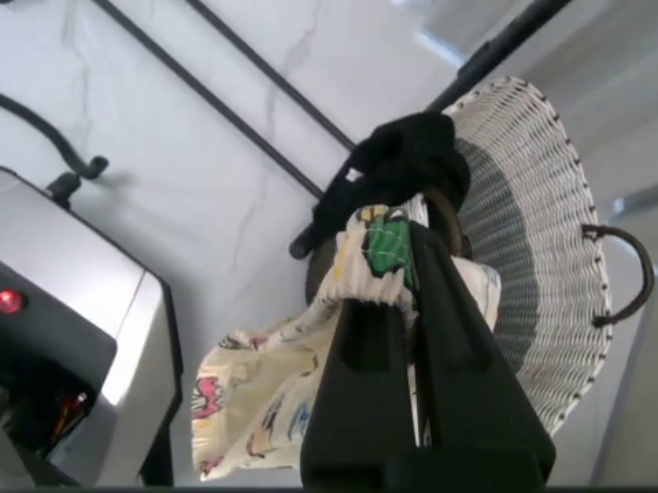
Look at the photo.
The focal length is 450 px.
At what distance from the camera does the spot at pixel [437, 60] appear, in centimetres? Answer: 117.1
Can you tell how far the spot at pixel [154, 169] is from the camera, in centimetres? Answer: 87.2
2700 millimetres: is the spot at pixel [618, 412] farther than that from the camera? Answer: no
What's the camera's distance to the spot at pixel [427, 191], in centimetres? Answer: 48.4
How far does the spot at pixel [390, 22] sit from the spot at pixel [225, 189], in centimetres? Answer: 63.9
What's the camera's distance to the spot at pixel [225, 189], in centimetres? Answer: 91.0
